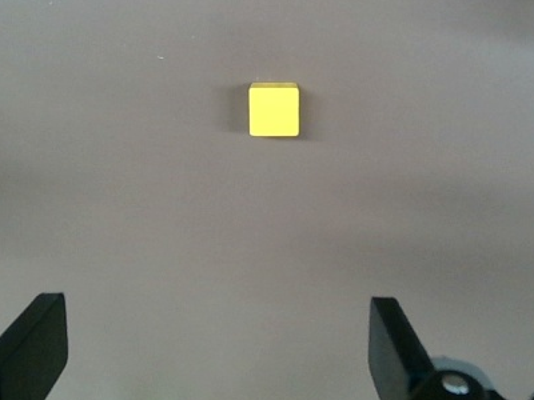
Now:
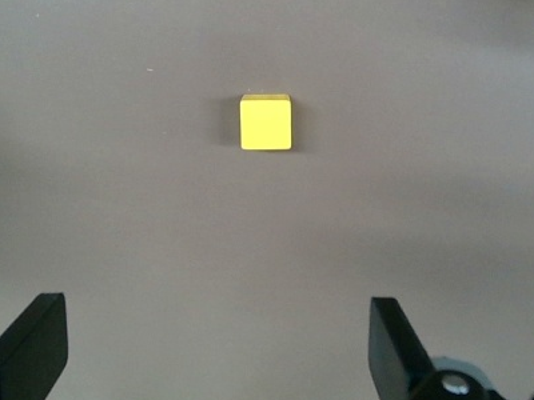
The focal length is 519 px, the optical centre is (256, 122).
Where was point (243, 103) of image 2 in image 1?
[252, 90]
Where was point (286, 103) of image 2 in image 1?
[294, 90]
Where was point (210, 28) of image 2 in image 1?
[220, 17]
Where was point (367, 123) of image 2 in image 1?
[373, 112]
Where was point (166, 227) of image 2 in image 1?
[174, 212]
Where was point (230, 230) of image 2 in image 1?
[237, 216]
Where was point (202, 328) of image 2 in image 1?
[208, 313]
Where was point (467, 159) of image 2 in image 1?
[471, 148]
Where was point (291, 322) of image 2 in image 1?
[296, 307]
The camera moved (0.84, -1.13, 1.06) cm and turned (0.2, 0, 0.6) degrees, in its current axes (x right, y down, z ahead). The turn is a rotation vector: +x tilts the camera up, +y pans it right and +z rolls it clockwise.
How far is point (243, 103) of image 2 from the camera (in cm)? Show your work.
In image 1: (252, 90)
Lens distortion: small
Without the rotation = (252, 90) rotated by (-0.2, 0, -0.6) degrees = (252, 92)
Parallax in y = 92 − 103 = -11 px
Pixels from centre = 92 − 122 = -30 px
Depth = (focal length × move down − pixels from centre × move ahead) ÷ parallax = (519 × (-1.13) − (-30) × 1.06) ÷ (-11) = (-586.47 − (-31.8)) ÷ (-11) = -554.67 ÷ (-11) = 50.4 cm
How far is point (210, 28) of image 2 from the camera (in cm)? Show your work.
In image 1: (220, 17)
Lens distortion: small
Without the rotation = (220, 17) rotated by (-0.2, 0, -0.6) degrees = (219, 19)
Parallax in x = 219 − 210 = 9 px, too small to triangulate
Estimated depth ≈ 54.4 cm
